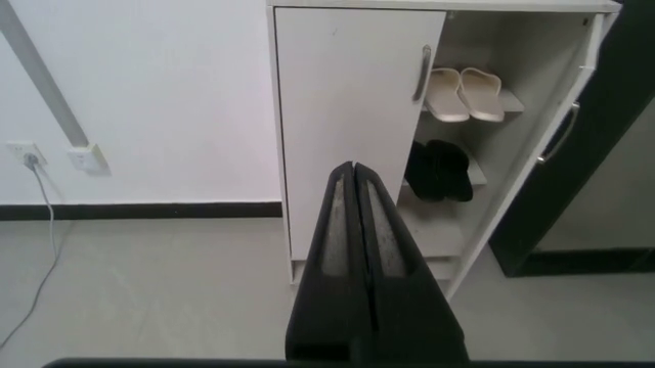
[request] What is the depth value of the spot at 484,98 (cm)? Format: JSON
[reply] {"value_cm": 67.0}
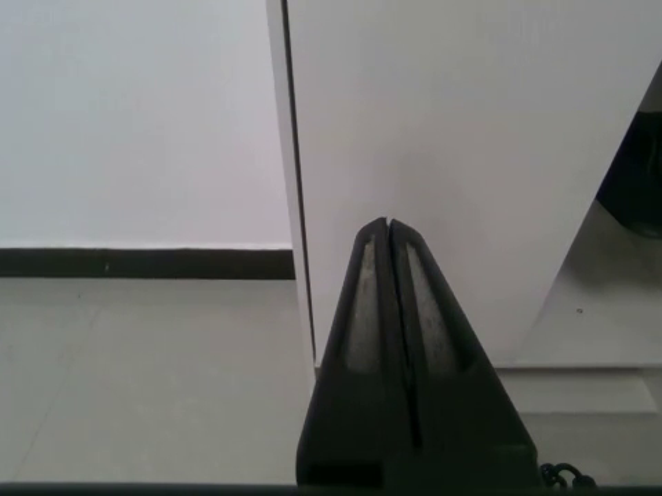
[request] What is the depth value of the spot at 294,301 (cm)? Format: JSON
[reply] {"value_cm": 78.8}
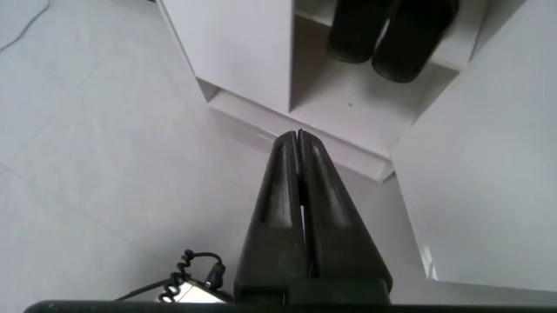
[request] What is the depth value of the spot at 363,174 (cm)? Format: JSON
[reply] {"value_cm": 77.0}
